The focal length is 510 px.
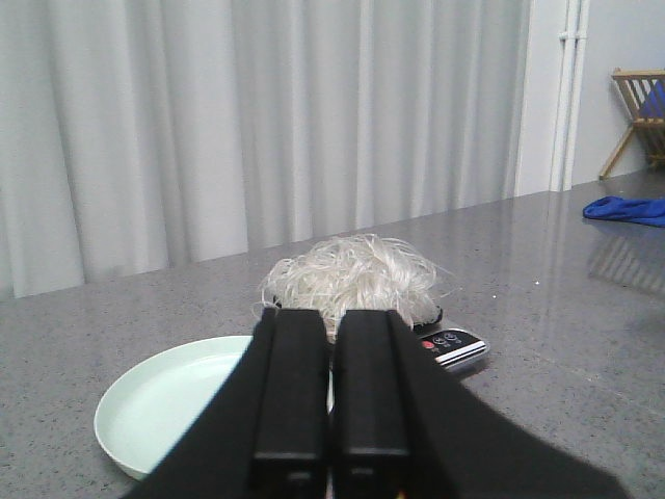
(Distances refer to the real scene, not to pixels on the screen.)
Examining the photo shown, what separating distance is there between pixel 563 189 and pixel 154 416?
1.107 metres

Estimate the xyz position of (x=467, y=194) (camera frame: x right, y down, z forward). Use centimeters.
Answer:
(28.8, -6.8, 109.8)

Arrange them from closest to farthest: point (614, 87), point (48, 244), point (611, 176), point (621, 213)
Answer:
1. point (48, 244)
2. point (621, 213)
3. point (614, 87)
4. point (611, 176)

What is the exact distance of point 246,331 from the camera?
55.5cm

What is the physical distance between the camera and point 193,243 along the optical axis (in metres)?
0.807

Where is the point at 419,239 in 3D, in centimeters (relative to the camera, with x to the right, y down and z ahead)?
(14.7, 2.2, 87.0)

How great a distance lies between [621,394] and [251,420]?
1.482 feet

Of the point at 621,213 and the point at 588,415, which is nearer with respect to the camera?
the point at 588,415

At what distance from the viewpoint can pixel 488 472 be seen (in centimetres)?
6.2

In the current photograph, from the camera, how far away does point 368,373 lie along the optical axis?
94 millimetres

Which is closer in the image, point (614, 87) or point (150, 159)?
point (150, 159)

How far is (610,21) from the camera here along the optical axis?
1.200m

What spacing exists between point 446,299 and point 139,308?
374 mm

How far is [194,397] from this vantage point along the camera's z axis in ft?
1.416

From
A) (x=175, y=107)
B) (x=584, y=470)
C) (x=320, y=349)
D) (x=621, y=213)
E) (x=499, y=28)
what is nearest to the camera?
(x=584, y=470)

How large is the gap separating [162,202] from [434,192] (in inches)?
21.82

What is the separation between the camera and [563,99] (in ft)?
3.861

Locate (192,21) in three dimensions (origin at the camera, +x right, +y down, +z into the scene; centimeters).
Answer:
(-19.5, -28.5, 71.3)

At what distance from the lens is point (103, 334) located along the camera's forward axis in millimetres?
558

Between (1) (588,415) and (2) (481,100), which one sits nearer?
(1) (588,415)

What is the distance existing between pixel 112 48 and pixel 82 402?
0.445 meters

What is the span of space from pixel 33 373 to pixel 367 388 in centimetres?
49.9

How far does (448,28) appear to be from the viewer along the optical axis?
974 mm
